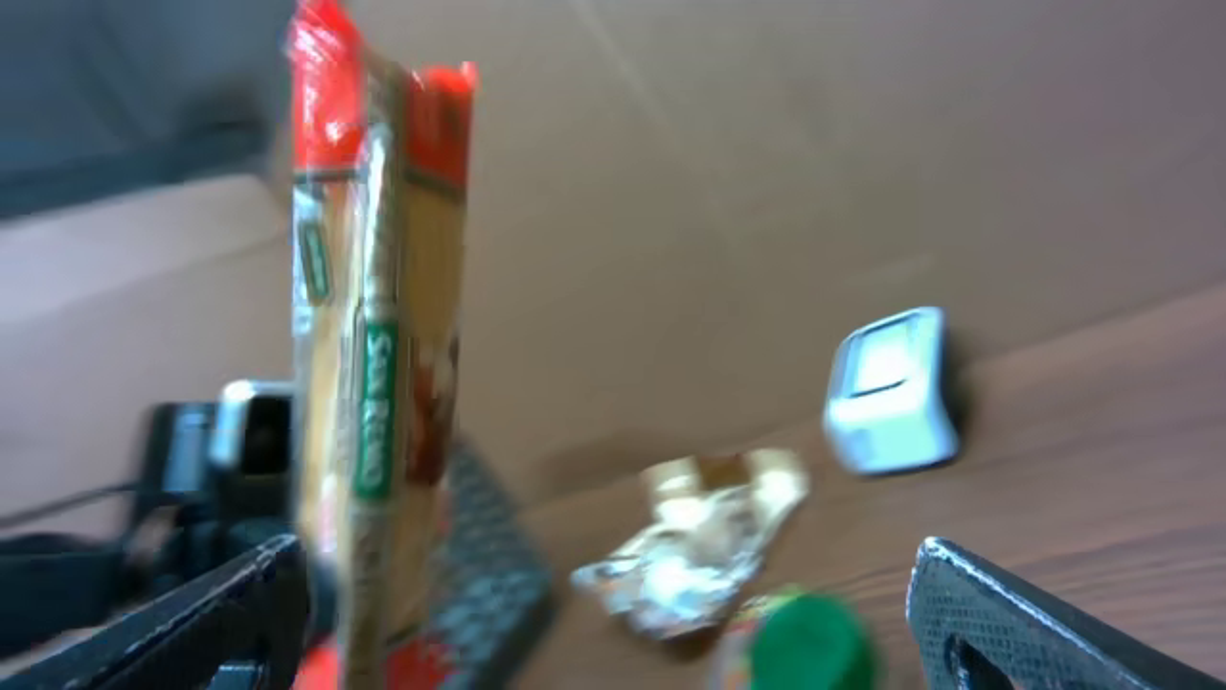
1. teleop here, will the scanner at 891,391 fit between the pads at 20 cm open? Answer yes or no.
Yes.
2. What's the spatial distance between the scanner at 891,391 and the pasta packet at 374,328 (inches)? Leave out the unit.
16.6
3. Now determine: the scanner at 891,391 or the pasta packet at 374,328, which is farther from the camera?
scanner
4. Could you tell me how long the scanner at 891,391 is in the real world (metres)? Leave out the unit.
0.141
